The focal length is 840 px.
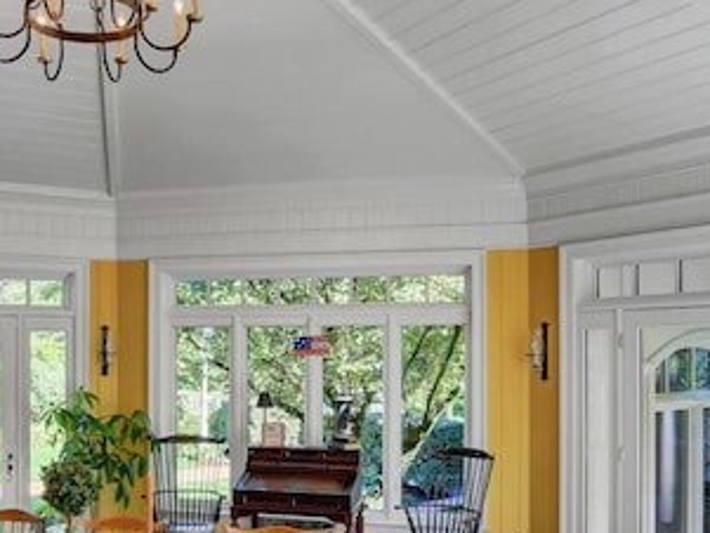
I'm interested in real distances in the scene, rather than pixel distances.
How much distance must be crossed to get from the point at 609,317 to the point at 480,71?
1.86 meters

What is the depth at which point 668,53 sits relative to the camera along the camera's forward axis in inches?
173

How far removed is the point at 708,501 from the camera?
5.07 m

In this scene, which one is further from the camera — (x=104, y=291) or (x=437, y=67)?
(x=104, y=291)

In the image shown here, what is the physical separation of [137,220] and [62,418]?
171cm

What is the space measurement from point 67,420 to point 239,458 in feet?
4.48

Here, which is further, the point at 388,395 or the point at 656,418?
the point at 388,395

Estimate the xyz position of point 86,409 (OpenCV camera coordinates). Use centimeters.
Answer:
(-211, 112, 632)

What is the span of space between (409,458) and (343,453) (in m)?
0.60

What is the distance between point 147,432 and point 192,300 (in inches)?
44.9

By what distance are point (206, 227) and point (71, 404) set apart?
1767mm

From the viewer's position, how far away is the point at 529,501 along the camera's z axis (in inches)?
239

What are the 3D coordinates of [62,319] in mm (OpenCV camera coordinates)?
(-2341, 424, 6496)

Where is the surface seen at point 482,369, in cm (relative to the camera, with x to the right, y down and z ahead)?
(92, 76, 617)

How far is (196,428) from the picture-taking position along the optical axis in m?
6.57

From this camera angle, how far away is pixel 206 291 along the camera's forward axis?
673cm

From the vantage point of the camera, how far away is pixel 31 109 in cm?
545

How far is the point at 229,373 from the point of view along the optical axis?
6.59m

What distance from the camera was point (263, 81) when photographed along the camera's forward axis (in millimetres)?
5344

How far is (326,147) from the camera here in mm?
5989

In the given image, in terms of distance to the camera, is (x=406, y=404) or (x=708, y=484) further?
(x=406, y=404)
